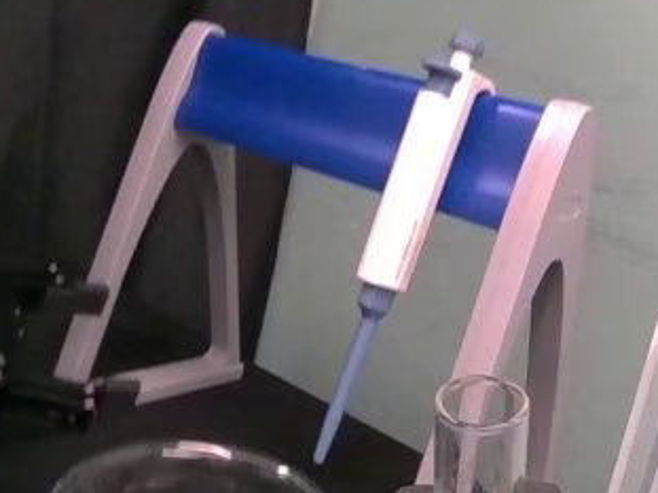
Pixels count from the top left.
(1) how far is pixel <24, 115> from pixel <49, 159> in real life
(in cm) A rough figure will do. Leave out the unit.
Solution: 6
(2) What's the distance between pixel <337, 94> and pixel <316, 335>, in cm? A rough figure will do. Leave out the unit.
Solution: 64
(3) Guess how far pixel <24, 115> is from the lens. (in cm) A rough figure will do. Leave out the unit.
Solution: 89
